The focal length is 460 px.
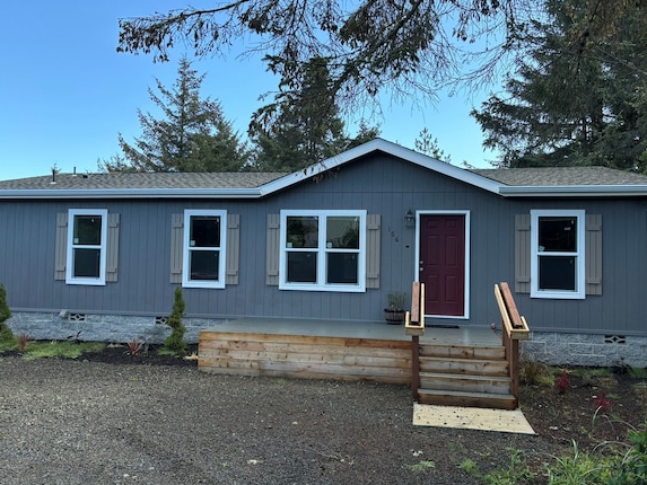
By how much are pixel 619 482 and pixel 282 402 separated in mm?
3306

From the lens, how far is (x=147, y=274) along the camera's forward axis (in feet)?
26.4

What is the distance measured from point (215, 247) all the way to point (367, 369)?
3.60m

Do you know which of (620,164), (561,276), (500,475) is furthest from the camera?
(620,164)

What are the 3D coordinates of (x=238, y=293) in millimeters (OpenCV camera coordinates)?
(-1453, 882, 7848)

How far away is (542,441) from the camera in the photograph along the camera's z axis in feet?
12.8

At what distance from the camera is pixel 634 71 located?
18.2ft

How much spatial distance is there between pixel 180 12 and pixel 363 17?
170cm

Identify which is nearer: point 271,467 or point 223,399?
point 271,467

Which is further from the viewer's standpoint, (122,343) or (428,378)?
(122,343)

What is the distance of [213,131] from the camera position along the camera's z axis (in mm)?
23883

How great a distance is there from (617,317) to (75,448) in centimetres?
710

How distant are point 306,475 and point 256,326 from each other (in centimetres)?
383

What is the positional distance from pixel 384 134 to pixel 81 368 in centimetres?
517

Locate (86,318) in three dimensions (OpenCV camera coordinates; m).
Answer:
(-4.27, 1.37, 8.18)

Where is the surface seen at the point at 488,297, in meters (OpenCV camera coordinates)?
(2.56, 0.85, 7.22)

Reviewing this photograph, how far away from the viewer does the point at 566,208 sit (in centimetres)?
709

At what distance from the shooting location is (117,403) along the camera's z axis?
15.5 feet

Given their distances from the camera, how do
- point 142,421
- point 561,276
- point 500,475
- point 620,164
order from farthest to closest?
point 620,164 > point 561,276 > point 142,421 > point 500,475

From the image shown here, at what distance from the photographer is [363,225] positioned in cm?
759

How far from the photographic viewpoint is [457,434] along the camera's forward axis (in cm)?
404

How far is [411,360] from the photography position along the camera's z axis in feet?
18.2

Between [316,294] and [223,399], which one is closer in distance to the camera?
[223,399]
